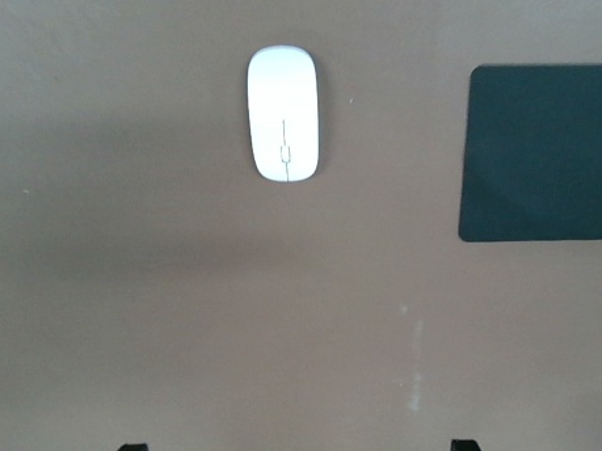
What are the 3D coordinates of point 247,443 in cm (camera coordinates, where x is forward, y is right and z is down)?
(57.3, -6.2, 25.1)

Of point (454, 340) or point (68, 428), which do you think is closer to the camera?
point (454, 340)

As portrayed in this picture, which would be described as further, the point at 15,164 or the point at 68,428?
the point at 68,428

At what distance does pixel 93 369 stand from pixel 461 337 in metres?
0.391

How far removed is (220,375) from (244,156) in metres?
0.238

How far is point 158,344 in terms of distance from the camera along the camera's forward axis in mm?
533

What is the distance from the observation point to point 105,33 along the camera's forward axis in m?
0.437

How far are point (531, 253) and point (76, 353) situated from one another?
478 mm

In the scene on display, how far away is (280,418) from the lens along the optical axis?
1.837 feet

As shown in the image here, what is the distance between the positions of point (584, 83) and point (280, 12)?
0.266 m

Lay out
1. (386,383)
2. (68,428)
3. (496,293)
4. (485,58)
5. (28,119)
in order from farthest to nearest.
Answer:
(68,428) > (386,383) > (496,293) > (28,119) > (485,58)

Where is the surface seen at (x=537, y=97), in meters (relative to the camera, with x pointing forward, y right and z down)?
(0.436, 0.206, -0.111)

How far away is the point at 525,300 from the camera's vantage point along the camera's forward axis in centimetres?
50.0

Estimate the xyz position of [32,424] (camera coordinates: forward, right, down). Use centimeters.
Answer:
(57.4, -30.1, 22.4)

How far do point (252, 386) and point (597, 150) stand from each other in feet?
1.363

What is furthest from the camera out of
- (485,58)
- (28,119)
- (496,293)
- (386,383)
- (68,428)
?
(68,428)

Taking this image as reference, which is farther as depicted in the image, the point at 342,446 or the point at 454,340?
the point at 342,446

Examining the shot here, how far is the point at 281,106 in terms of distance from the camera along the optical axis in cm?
43.9

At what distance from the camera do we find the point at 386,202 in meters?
0.474

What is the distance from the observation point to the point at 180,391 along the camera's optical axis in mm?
552

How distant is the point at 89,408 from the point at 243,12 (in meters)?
0.441

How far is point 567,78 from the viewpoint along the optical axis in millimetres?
430

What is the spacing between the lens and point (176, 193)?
480mm
